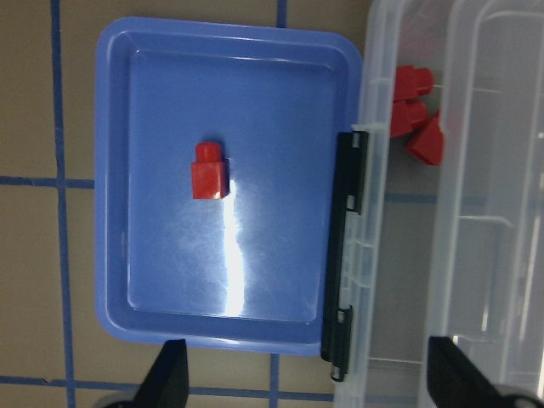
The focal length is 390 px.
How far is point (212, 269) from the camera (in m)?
0.442
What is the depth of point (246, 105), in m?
0.418
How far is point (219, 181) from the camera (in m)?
0.399
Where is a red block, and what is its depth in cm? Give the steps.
Location: (208, 170)
Edges: (209, 142), (209, 198)
Size in the image = 198 − 142 = 56 px
Actual size ≈ 5.8 cm
Distance from the camera = focal length × actual size / size in the image = 390 × 5.8 / 56 = 40.4 cm
